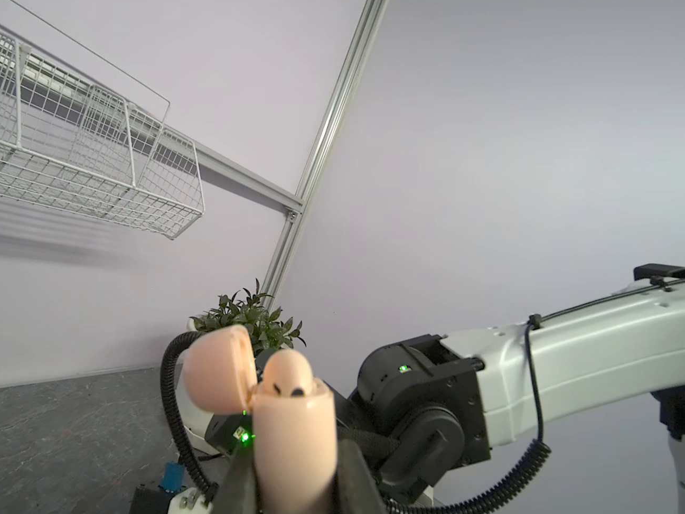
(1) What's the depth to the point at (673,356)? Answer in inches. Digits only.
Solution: 10
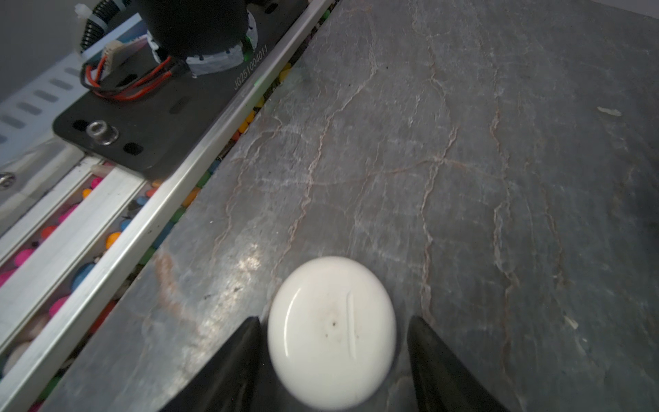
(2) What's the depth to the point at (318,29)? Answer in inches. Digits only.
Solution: 8
